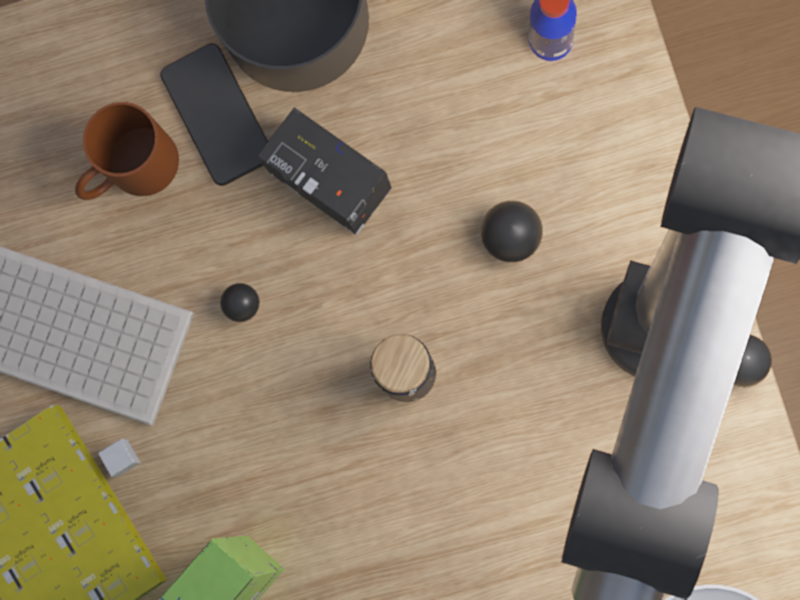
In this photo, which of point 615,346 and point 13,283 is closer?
point 615,346

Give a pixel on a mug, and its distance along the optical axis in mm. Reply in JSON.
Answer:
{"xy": [125, 150], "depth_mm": 1623}

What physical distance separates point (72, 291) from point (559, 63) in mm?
591

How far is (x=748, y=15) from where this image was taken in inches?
93.38

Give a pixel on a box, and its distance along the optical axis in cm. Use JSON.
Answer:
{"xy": [325, 171], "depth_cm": 152.5}

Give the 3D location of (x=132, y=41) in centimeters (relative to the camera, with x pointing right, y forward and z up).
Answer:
(-30.3, 164.5, 29.3)

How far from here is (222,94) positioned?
161.9cm

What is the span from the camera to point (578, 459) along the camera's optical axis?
5.053ft

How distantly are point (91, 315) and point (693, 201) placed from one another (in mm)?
811

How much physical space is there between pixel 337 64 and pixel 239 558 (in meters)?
0.544

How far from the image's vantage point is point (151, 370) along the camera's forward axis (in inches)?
61.86

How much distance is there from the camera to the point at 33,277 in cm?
159.8

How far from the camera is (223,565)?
4.467 ft

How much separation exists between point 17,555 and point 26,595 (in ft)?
0.141

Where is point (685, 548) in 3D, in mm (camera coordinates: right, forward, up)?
(205, 1044, -179)

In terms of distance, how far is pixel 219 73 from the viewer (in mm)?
1623

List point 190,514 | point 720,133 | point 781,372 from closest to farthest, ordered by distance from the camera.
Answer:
1. point 720,133
2. point 190,514
3. point 781,372

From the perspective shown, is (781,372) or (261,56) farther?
(781,372)

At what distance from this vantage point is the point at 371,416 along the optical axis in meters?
1.563
